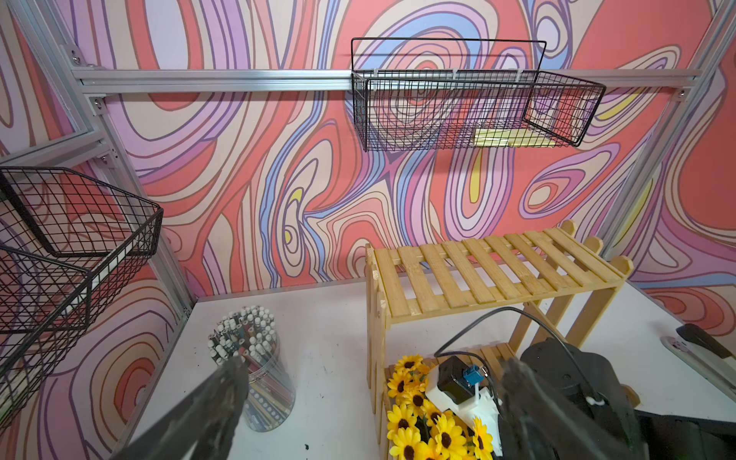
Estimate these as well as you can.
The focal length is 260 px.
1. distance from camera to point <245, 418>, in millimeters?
402 millimeters.
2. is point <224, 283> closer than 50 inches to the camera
Yes.
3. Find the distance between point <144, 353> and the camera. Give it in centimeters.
51.8 centimeters.
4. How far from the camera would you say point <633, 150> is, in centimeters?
68.3 centimeters.
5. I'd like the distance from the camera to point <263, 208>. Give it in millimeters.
579 millimeters.
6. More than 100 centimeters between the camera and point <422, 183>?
No.
